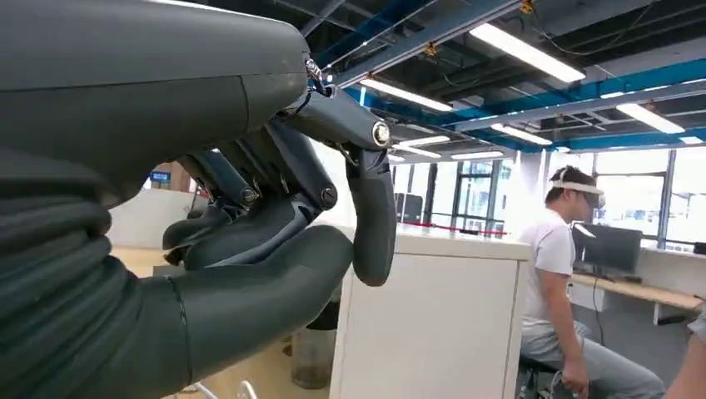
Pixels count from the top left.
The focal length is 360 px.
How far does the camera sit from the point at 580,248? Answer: About 203.1 cm from the camera.
